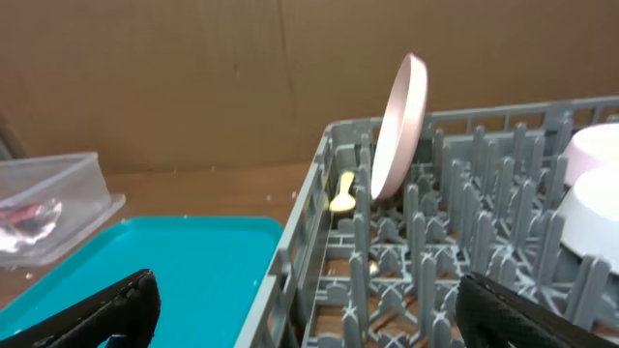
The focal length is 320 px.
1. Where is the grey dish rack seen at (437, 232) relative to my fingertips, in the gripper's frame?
Right by 5.8 inches / down by 5.5 inches / forward by 8.9 inches.
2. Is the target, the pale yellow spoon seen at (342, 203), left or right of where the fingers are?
Right.
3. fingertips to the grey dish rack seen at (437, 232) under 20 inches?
Yes.
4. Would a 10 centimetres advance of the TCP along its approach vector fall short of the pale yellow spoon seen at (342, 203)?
Yes.
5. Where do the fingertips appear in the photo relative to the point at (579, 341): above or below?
Above.
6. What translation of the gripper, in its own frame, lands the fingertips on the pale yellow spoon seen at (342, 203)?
Right by 1.7 inches / down by 5.1 inches / forward by 10.8 inches.
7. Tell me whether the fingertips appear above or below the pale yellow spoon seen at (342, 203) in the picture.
Below.
